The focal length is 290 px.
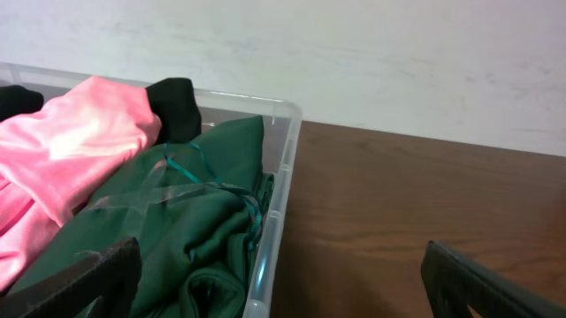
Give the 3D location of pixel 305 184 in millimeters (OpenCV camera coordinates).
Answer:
(37, 39, 428)

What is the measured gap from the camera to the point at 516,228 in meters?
0.385

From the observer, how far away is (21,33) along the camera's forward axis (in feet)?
1.937

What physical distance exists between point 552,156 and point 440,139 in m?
0.225

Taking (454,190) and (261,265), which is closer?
(261,265)

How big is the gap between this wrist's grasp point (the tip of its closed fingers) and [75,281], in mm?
56

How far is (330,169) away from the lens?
18.51 inches

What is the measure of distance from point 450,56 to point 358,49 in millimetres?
170

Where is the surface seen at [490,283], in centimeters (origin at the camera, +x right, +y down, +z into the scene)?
(4.9, 2.9, 6.6)

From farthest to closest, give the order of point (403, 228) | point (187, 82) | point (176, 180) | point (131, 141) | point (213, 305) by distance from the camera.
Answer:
point (403, 228), point (187, 82), point (131, 141), point (176, 180), point (213, 305)

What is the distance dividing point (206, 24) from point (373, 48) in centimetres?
31.6

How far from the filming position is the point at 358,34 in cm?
52.2

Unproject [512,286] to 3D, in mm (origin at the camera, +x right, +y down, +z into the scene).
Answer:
(53, 29, 65)

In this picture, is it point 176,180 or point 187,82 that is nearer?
point 176,180

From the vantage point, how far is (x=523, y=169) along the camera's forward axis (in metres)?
0.529

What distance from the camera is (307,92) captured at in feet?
1.920

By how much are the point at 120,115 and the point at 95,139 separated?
34 mm

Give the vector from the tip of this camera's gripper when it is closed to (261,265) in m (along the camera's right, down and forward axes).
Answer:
(-0.009, 0.015, 0.039)

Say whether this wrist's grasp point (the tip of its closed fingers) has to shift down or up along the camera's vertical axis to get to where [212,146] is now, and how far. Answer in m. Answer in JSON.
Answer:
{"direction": "up", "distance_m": 0.043}

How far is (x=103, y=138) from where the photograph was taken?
0.232m

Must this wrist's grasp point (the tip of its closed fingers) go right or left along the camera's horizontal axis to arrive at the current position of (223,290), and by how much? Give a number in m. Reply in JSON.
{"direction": "left", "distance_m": 0.024}

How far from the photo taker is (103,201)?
0.613ft

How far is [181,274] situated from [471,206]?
0.441 metres

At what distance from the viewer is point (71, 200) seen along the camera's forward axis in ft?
0.613

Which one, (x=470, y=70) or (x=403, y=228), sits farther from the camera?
(x=470, y=70)

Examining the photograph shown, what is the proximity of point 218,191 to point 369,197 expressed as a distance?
296 mm

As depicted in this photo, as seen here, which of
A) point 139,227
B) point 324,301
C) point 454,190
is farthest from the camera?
point 454,190
